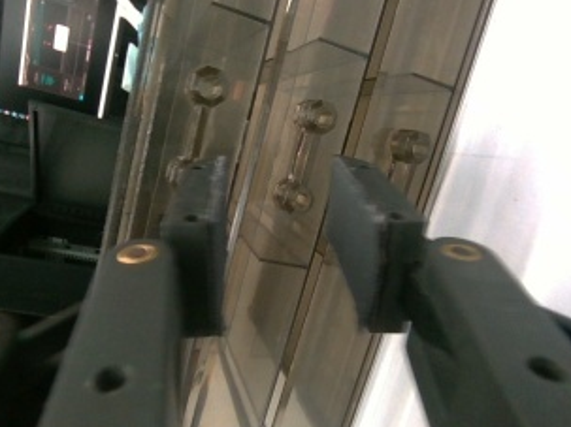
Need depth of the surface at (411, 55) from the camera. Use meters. The estimated depth of the surface at (411, 55) from the camera is 0.139 meters.
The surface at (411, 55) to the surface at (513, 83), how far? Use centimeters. The surface at (411, 55) and the surface at (513, 83) are 3.2 centimeters apart.
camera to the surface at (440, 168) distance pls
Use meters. The surface at (440, 168) lies at roughly 0.148 meters from the camera.
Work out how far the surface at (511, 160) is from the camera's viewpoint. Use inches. The z-distance from the camera to the surface at (511, 160) is 4.8 inches.
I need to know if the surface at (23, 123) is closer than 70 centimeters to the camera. no
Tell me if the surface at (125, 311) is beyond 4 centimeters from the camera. yes
